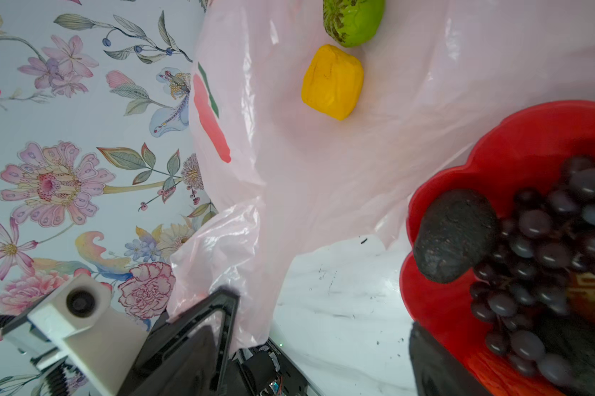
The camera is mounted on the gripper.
(1) Operator here: in the gripper camera, should I jog up or down to aim at the green fruit located at x=353, y=18?
Solution: up
(2) How far do I shift left or right to line up with the green fruit located at x=353, y=18, in centimetres?
Solution: right 4.8 cm
(3) In a straight line, how far is the yellow fruit located at x=334, y=77 from the fingertips, in centimetres?
Solution: 26.3 cm
(4) Along the gripper's pointing direction, how far is the fingertip plane from the green fruit located at x=353, y=18, in centimetres?
Solution: 23.7 cm
